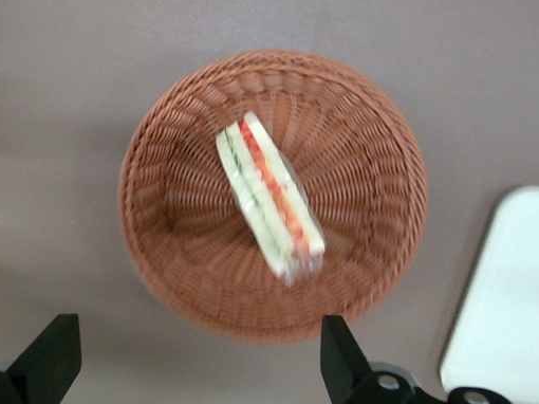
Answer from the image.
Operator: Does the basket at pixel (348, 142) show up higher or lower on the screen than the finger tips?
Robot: The basket at pixel (348, 142) is higher in the image.
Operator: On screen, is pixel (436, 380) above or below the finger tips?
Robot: Pixel (436, 380) appears below the finger tips in the photo.
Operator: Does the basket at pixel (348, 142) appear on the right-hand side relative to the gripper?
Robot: yes
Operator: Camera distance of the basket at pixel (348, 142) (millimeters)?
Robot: Around 416 mm.
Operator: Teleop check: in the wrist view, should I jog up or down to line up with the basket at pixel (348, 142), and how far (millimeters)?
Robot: That's 57 mm up, gripper frame.
